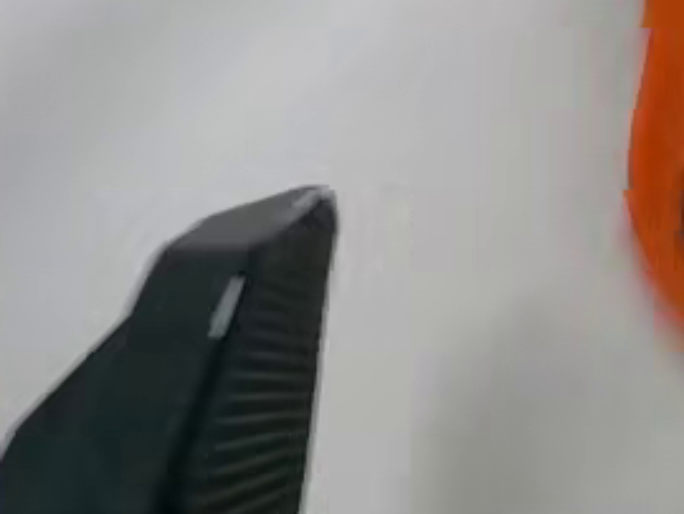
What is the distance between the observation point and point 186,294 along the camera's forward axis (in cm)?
7.4

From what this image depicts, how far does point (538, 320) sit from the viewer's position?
13.5 centimetres

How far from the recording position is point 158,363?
6.8cm

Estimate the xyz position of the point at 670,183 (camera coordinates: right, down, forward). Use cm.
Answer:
(4.5, -1.0, 13.2)

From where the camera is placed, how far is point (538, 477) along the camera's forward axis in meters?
0.125

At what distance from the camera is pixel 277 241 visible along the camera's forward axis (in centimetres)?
8.0

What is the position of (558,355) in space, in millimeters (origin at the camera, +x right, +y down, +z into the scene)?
(29, 13, 132)

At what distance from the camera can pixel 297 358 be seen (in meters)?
0.087

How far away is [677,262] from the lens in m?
0.129

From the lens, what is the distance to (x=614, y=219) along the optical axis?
0.136 meters

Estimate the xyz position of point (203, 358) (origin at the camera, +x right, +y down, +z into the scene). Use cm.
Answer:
(-0.9, 0.6, 6.8)

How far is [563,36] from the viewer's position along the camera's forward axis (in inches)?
5.83
